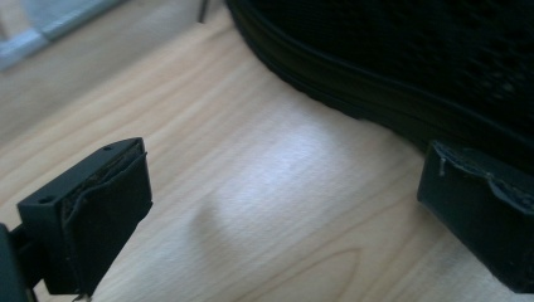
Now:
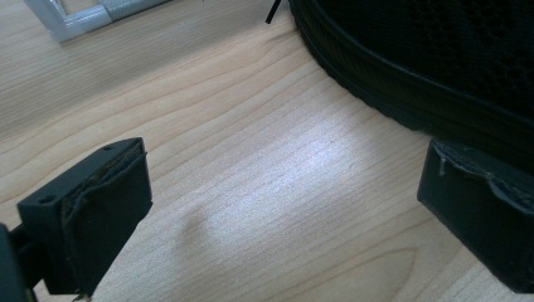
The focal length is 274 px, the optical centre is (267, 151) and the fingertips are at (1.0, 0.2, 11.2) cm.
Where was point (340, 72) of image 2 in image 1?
[278, 67]
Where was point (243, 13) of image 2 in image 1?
[182, 14]
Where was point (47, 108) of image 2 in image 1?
out of view
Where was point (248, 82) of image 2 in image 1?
[187, 89]
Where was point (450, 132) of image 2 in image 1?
[392, 119]
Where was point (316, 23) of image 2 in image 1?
[247, 18]
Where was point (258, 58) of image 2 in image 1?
[197, 61]
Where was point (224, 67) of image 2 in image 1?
[163, 76]
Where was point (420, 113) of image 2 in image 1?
[358, 102]
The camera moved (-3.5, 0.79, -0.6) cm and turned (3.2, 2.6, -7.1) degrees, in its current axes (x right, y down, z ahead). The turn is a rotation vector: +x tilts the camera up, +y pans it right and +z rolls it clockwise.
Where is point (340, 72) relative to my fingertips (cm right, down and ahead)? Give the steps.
Same point in image 1: (278, 67)
Lens distortion: small
Without the rotation = (278, 67) rotated by (-3.2, -2.6, 7.1) degrees = (275, 85)
Parallax in x = 275 - 340 = -65 px
Pixels from centre = 275 - 267 = 8 px
Depth = (focal length · move right - pixels from centre · move ahead) / parallax = (274 · (-3.5) - 8 · (-0.6)) / (-65) = (-959 - (-4.8)) / (-65) = -954.2 / (-65) = 14.7 cm
Right of the camera = (x - centre x) · depth / focal length = (340 - 267) · 14.7 / 274 = 3.9 cm
Down from the camera = (y - centre y) · depth / focal length = (72 - 151) · 14.7 / 274 = -4.2 cm
Offset = (right, down, depth) - fingertips = (3.9, -4.2, 14.7) - (1.0, 0.2, 11.2) = (2.9, -4.4, 3.5) cm
Would closing now pinch that exact spot? no
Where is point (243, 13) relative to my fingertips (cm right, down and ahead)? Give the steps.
Same point in image 1: (182, 14)
Lens distortion: small
Without the rotation = (182, 14) rotated by (-3.2, -2.6, 7.1) degrees = (187, 21)
Parallax in x = 187 - 243 = -56 px
Pixels from centre = 187 - 267 = -80 px
Depth = (focal length · move right - pixels from centre · move ahead) / parallax = (274 · (-3.5) - (-80) · (-0.6)) / (-56) = (-959 - 48) / (-56) = -1007 / (-56) = 18.0 cm
Right of the camera = (x - centre x) · depth / focal length = (243 - 267) · 18.0 / 274 = -1.6 cm
Down from the camera = (y - centre y) · depth / focal length = (13 - 151) · 18.0 / 274 = -9.1 cm
Offset = (right, down, depth) - fingertips = (-1.6, -9.1, 18.0) - (1.0, 0.2, 11.2) = (-2.6, -9.3, 6.8) cm
Would closing now pinch that exact spot? no
